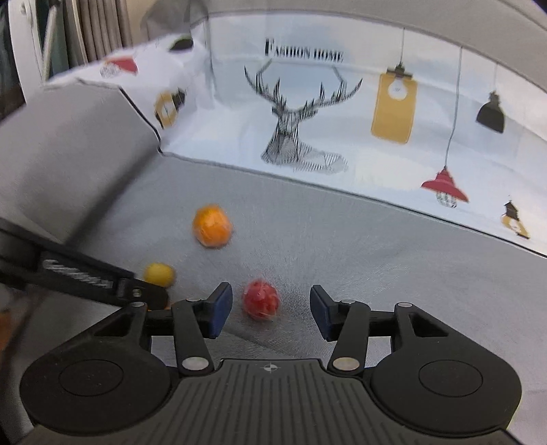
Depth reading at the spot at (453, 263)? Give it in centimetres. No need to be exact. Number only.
23

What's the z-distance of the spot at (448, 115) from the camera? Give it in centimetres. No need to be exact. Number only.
29

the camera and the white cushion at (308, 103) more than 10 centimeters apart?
yes

